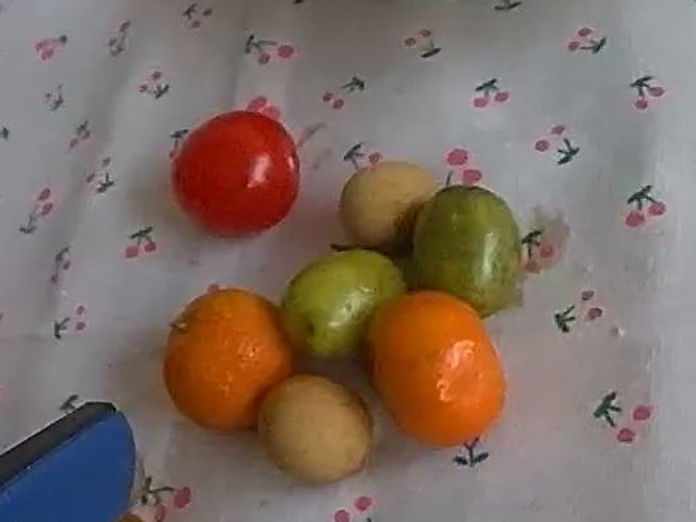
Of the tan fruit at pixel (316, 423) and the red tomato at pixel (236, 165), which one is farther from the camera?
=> My answer is the red tomato.
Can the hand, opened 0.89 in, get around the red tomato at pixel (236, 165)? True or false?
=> false
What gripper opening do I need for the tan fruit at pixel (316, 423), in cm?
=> 2.7 cm or so.
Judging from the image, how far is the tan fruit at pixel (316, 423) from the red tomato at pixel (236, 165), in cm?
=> About 8.7 cm.
